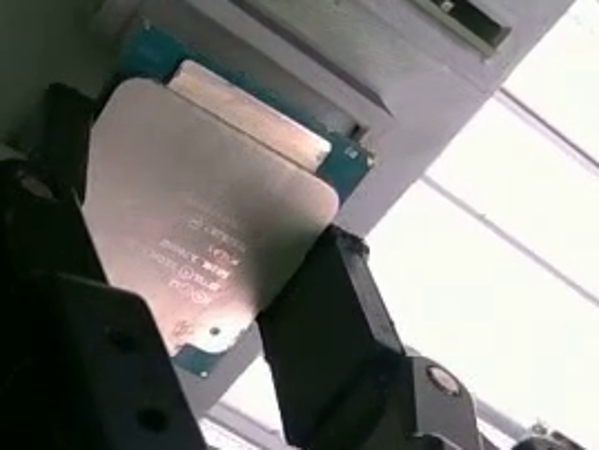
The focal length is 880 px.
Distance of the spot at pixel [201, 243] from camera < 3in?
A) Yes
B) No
B
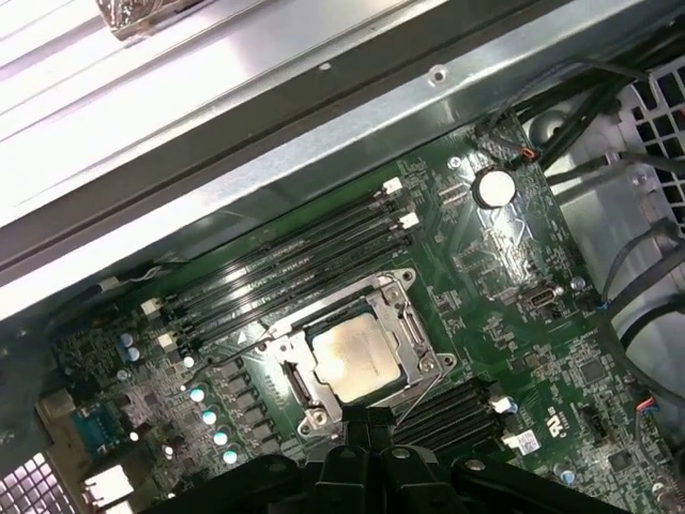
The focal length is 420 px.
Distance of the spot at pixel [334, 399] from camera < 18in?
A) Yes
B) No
A
